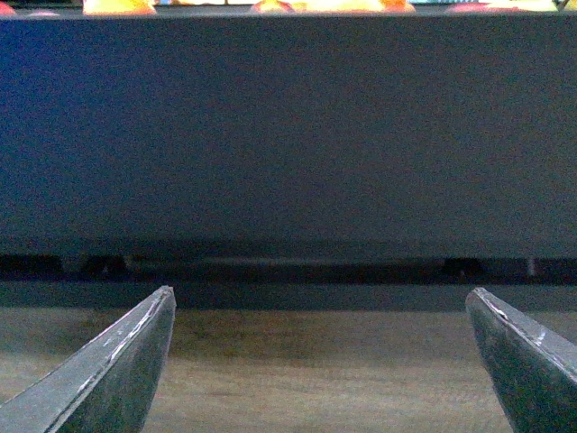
Prompt: Work out whether the spot at pixel (140, 343) or the spot at pixel (236, 346) is the more distant one.
Response: the spot at pixel (236, 346)

Prompt: Distance, the spot at pixel (140, 343) to the spot at pixel (471, 298)? I need it in centimeters.
Response: ~8.8 cm

Prompt: Along the viewing direction, how far away is the spot at pixel (471, 298)? I need it in centimeters.
Response: ~10.1 cm

